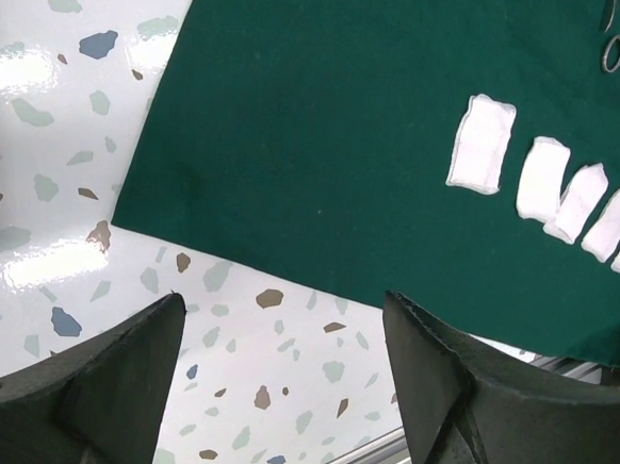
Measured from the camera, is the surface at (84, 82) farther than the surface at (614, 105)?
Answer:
no
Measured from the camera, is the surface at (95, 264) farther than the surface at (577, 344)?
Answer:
no
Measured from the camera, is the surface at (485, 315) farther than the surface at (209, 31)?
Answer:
yes
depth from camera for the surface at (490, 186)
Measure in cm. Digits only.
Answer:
32.9
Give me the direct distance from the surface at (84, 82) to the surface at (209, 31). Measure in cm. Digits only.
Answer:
7.0
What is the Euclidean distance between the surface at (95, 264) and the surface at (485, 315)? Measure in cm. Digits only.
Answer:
31.4
